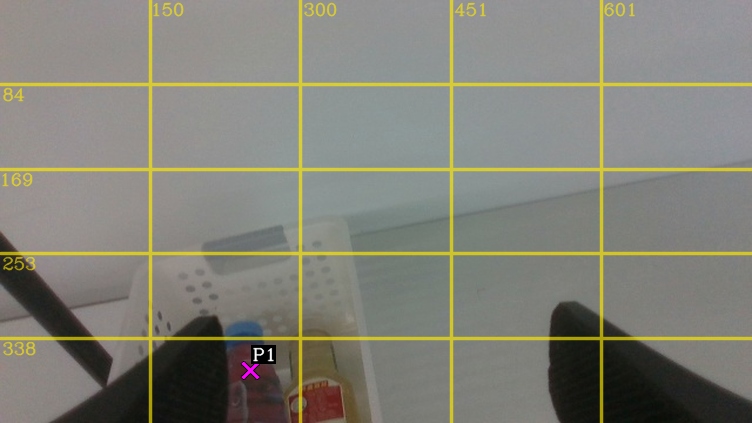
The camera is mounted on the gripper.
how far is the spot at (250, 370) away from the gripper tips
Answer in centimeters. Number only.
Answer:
31.6
